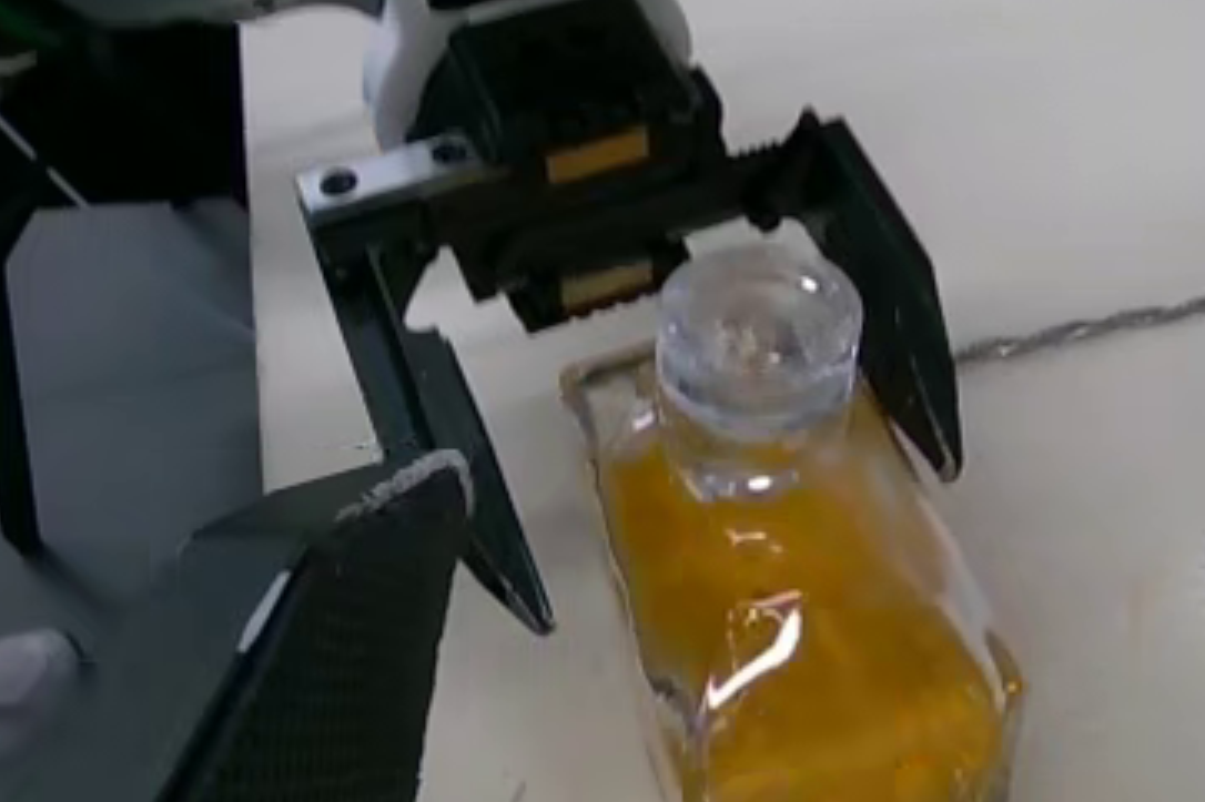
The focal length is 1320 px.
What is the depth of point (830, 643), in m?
0.191
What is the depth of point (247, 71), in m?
0.439
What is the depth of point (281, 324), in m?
0.354
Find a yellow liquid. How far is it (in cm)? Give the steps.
Location: (823, 677)
Opposite edges: (666, 704), (963, 619)
Apparent size = √((963 - 666)² + (704 - 619)²) = 309 px
Physical size ≈ 4.6 cm
Distance from the camera = focal length · physical size / apparent size = 1320 · 4.6 / 309 = 19.7 cm
